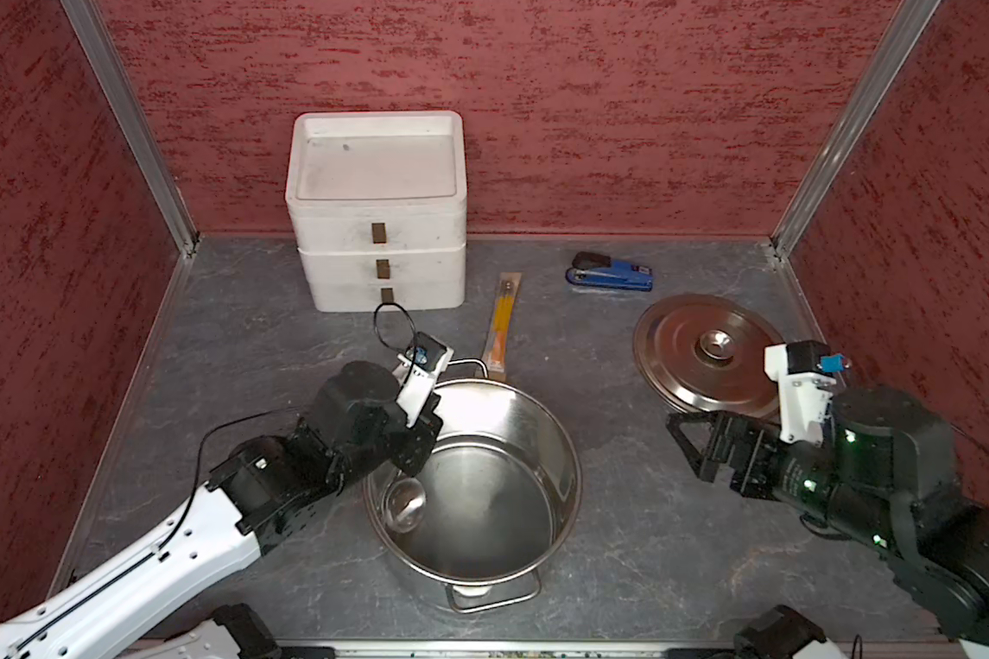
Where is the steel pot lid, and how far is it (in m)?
(707, 351), 1.039 m
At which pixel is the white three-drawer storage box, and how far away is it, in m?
(377, 202), 0.931 m
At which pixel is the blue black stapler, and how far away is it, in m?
(596, 270), 1.163 m
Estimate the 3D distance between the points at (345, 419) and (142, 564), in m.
0.177
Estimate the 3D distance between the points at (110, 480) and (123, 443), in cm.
6.9
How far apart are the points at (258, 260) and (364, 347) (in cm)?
30.4
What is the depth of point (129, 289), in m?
1.062
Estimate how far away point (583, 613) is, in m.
0.807
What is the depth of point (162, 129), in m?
1.081
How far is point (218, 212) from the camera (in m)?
1.228
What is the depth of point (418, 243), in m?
0.991
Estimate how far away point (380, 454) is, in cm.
60.6
